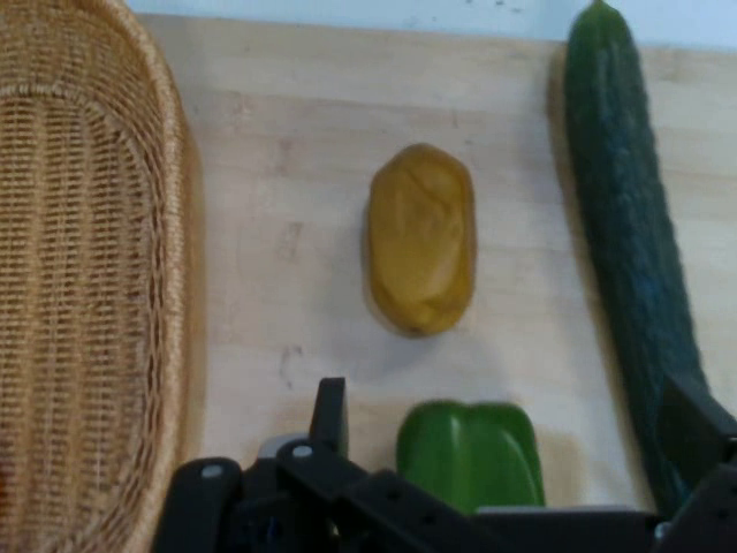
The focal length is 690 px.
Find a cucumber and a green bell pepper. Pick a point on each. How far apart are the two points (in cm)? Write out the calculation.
Cucumber: pixel (628, 230), depth ≈ 32.3 cm
Green bell pepper: pixel (470, 453), depth ≈ 28.3 cm
Offset in the image plane ≈ 12.1 cm
Depth offset = 32.3 − 28.3 = 4.0 cm
Straight-line distance = √(offset in the image plane² + depth offset²) = √(12.1² + 4.0²) = 12.7 cm
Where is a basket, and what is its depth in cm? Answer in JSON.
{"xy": [82, 288], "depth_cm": 37.1}
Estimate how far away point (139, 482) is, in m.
0.333
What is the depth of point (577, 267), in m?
0.353
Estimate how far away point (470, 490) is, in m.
0.278
